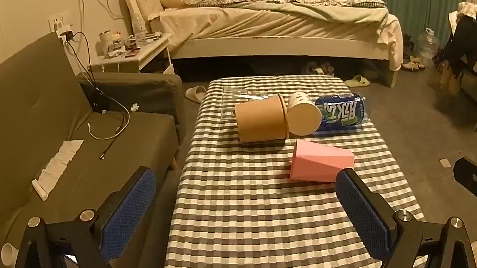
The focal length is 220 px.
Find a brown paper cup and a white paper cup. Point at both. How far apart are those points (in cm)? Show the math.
Brown paper cup: pixel (262, 121), depth ≈ 37.4 cm
White paper cup: pixel (305, 117), depth ≈ 40.9 cm
Difference in the image plane ≈ 8.7 cm
Depth difference = 40.9 - 37.4 = 3.5 cm
Straight-line distance = sqrt(difference in the image plane^2 + depth difference^2) = sqrt(8.7^2 + 3.5^2) = 9.4 cm
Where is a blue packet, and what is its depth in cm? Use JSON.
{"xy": [343, 112], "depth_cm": 40.3}
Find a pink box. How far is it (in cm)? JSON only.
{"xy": [315, 162], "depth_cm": 30.2}
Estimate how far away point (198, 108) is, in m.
1.447
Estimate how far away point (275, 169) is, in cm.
36.0
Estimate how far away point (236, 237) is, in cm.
25.8
